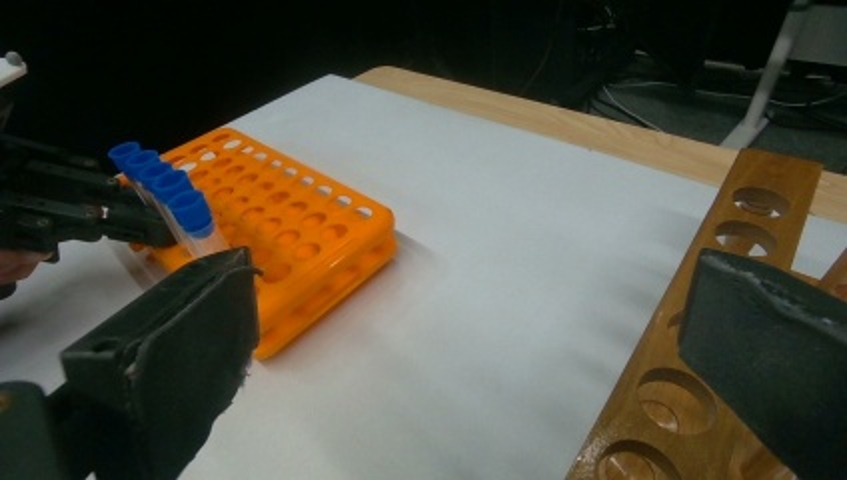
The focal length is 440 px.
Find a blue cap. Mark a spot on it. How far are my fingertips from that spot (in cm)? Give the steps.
Where the fingertips would meet: at (456, 264), depth ≈ 11.2 cm
Blue cap: at (186, 205), depth ≈ 20.5 cm
Forward = object depth - fingertip depth = 20.5 - 11.2 = 9.3 cm
Right of the fingertips ≈ -12.1 cm
Down from the fingertips ≈ -2.3 cm
Straight-line distance = √(forward² + right² + down²) = √(9.3² + (-12.1)² + (-2.3)²) = 15.4 cm
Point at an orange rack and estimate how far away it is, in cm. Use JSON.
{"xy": [316, 231], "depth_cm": 28.5}
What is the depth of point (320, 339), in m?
0.280
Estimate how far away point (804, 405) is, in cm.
6.2
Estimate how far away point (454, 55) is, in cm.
155.4
